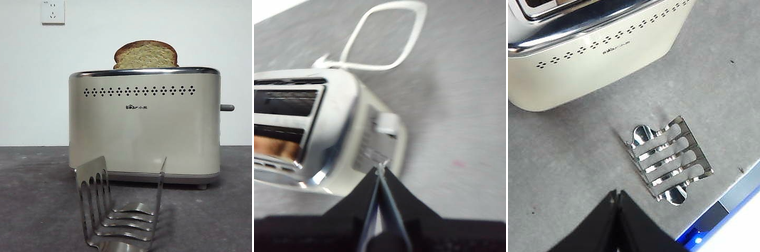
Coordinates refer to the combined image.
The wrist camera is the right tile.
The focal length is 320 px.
Input: Estimate the distance between the camera and the toaster at 576,49. In cm, please. A rough figure will do.
Output: 30 centimetres
Input: Estimate the distance between the camera and the rack at 668,161. In cm, please. A rough figure will do.
Output: 44 centimetres
Input: Estimate the distance between the camera and the spot at 647,84. In cm, please. A rough figure will do.
Output: 47 centimetres
